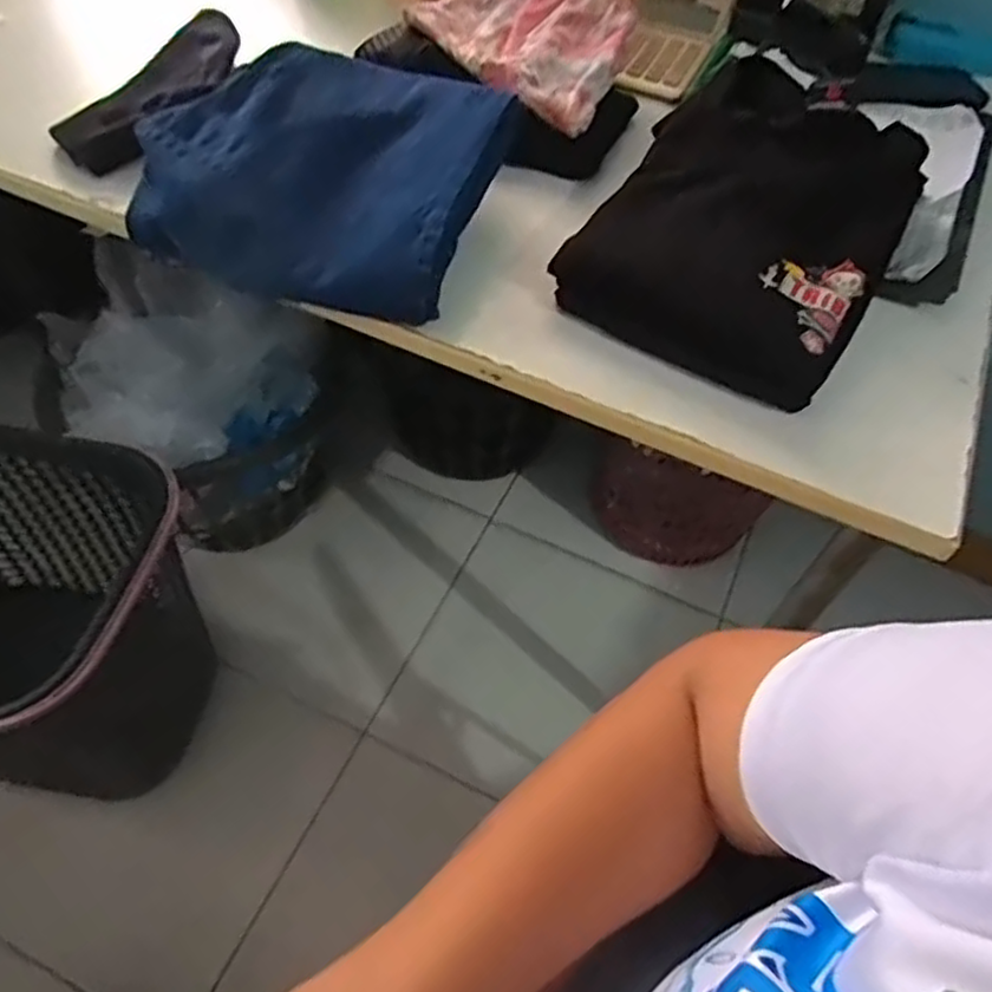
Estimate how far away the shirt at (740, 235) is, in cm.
56.9
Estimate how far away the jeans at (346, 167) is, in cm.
56.8
